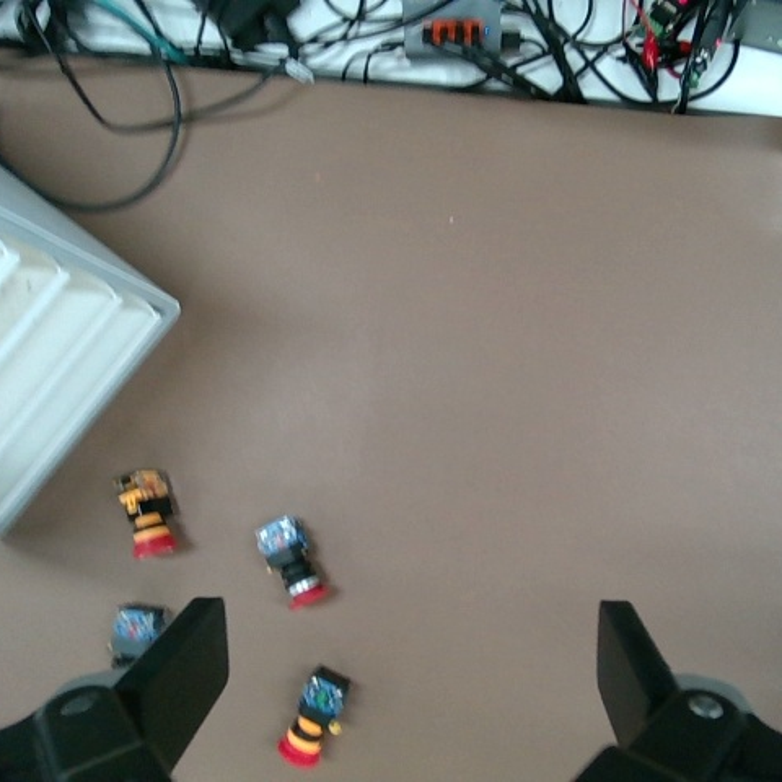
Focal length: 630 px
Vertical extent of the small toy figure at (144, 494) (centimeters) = 3
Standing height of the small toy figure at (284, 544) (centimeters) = 3
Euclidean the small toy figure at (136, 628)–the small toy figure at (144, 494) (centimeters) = 12
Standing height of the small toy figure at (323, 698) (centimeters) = 3
